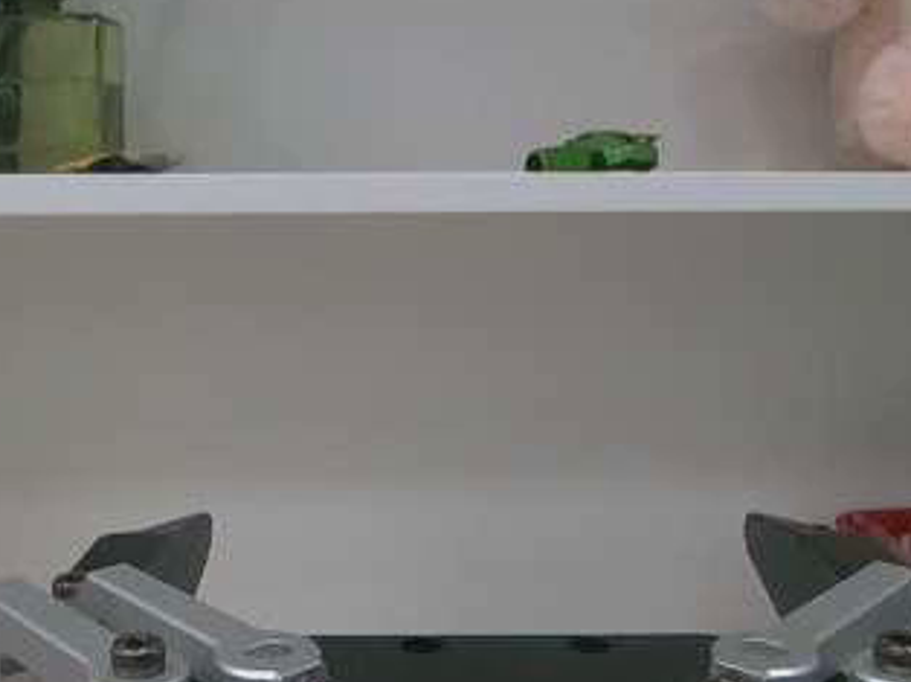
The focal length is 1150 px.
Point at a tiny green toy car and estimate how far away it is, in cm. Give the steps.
Pixel: (596, 149)
Endpoints: (538, 150), (657, 150)
Size in the image = 657 - 538 = 119 px
Actual size ~ 6.8 cm
Depth = focal length * actual size / size in the image = 1150 * 6.8 / 119 = 65.7 cm
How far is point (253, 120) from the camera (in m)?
0.756
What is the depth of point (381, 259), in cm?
77.0
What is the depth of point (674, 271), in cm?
78.5
